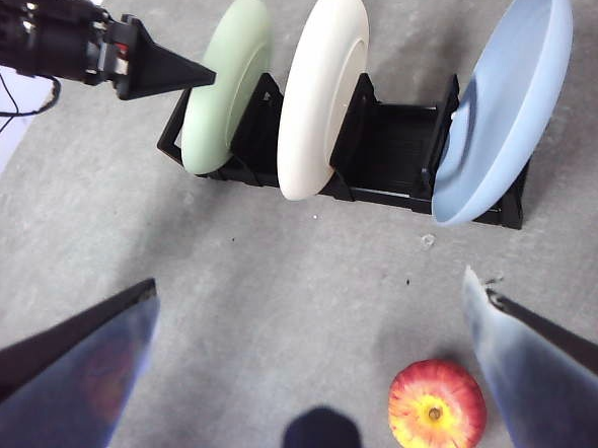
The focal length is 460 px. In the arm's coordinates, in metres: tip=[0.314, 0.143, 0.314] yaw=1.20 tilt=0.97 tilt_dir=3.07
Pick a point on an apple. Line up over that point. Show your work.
Apple: pixel (438, 405)
Where the gripper would land: (444, 402)
Error right in the image ~ -0.005 m
Error up in the image ~ -0.002 m
Image right, in the arm's axes = (cos(yaw), sin(yaw)) = (cos(1.20), sin(1.20)) = (0.362, 0.932)
Image up, in the arm's axes = (-sin(yaw), cos(yaw)) = (-0.932, 0.362)
Move = error right * image right + error up * image up = -0.005 * (0.362, 0.932) + (-0.002) * (-0.932, 0.362) = (0.000, -0.005) m
New position = tip + move = (0.314, 0.143) + (0.000, -0.005) = (0.314, 0.138) m
Distance to move = sqrt(0.000**2 + (-0.005)**2) = 0.005 m
Already lined up (within 0.02 m)? 0.005 < 0.02, so yes
